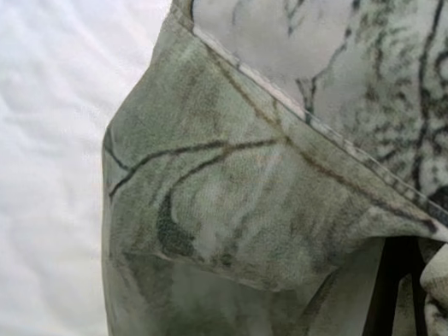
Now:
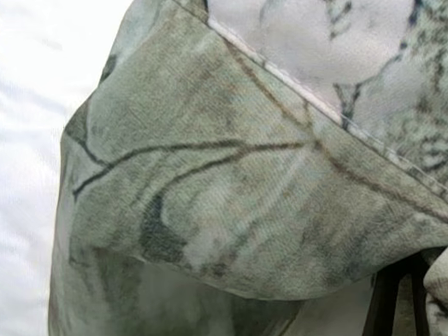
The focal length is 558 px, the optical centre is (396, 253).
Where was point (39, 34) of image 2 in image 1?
[131, 51]
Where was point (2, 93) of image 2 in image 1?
[96, 107]
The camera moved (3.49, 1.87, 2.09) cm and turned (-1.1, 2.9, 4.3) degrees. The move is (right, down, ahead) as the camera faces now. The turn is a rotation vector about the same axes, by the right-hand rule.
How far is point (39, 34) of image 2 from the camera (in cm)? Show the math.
Same point in image 1: (131, 51)
Lens distortion: too large to triangulate
Estimated depth: about 63.9 cm
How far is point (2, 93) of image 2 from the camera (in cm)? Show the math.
Same point in image 1: (96, 107)
Lens distortion: too large to triangulate
Estimated depth: about 57.2 cm
